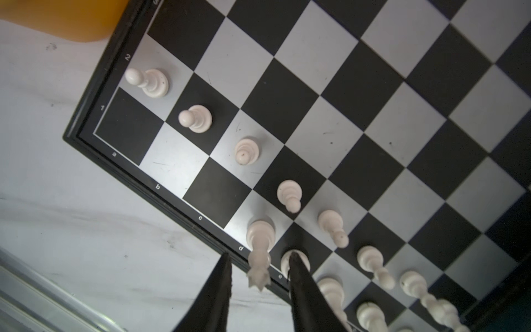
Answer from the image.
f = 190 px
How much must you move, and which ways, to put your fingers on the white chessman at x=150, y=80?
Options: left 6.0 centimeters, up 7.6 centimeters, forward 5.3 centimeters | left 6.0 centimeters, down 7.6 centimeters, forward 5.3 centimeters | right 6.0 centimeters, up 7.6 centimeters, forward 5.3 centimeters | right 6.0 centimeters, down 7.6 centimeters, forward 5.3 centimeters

left 6.0 centimeters, up 7.6 centimeters, forward 5.3 centimeters

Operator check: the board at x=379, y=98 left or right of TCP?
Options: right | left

right

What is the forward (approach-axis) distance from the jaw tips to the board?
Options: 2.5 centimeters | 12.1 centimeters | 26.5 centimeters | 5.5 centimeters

5.5 centimeters

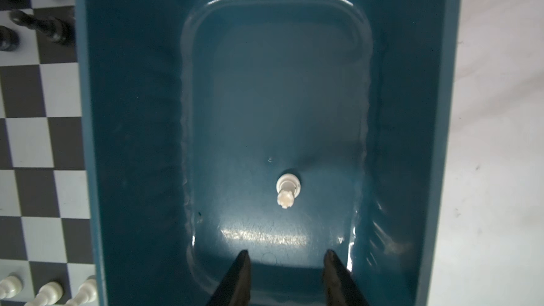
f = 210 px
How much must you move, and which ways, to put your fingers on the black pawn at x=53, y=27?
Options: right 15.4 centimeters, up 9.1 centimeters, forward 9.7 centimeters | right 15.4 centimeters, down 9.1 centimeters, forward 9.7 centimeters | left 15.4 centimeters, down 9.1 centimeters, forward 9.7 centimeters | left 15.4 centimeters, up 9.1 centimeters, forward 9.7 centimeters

left 15.4 centimeters, up 9.1 centimeters, forward 9.7 centimeters

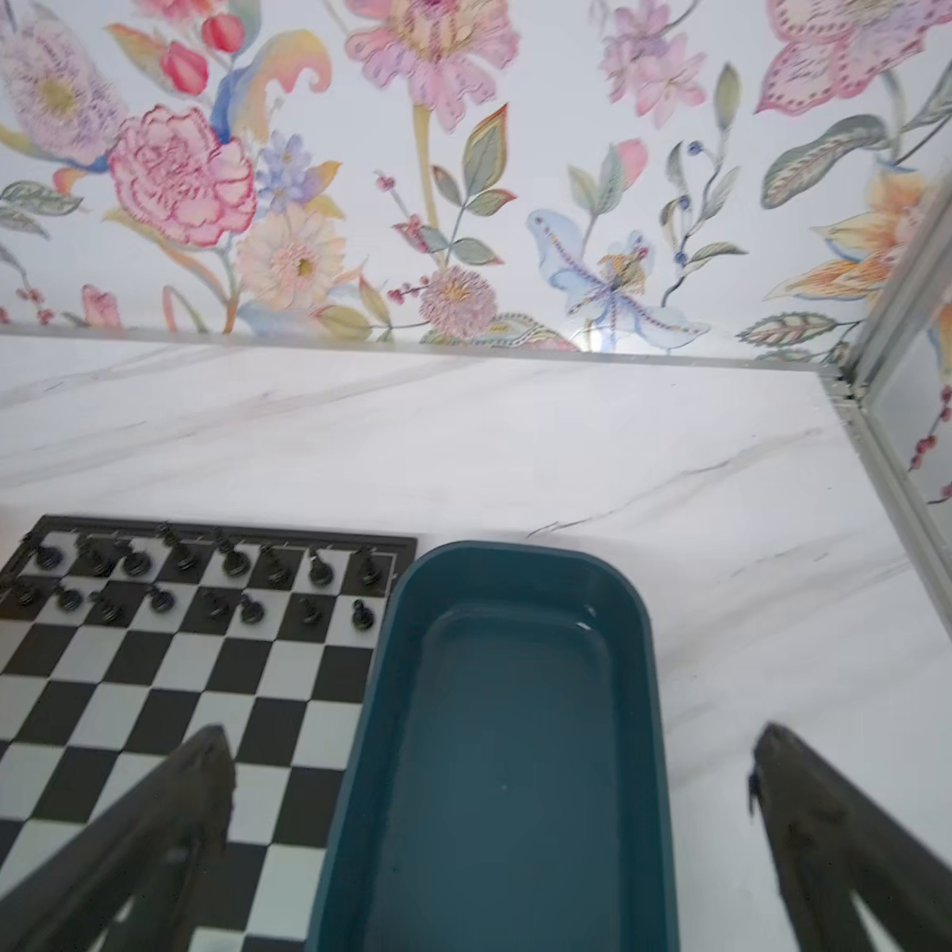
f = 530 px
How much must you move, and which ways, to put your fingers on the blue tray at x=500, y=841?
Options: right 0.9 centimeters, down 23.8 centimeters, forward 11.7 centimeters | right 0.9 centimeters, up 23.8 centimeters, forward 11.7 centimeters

right 0.9 centimeters, down 23.8 centimeters, forward 11.7 centimeters

